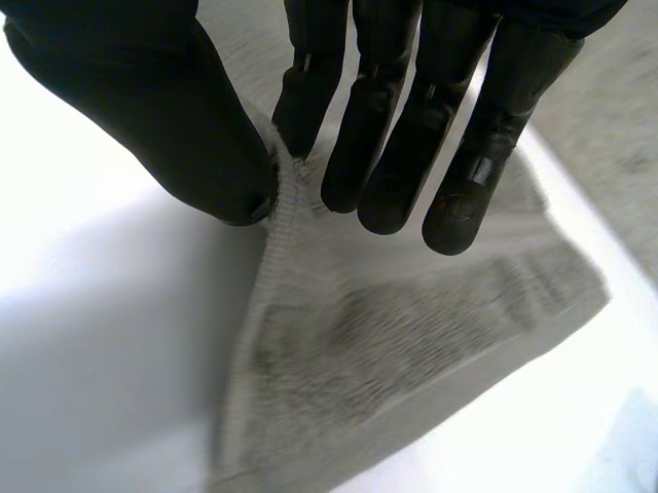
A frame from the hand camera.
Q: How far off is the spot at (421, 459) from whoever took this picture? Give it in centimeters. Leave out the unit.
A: 16.7
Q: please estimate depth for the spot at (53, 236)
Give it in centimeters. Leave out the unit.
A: 13.5
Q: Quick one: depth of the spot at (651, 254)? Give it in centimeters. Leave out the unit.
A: 53.5
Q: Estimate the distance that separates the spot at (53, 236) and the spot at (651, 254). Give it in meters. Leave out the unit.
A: 0.661
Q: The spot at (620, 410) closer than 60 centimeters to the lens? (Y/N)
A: Y
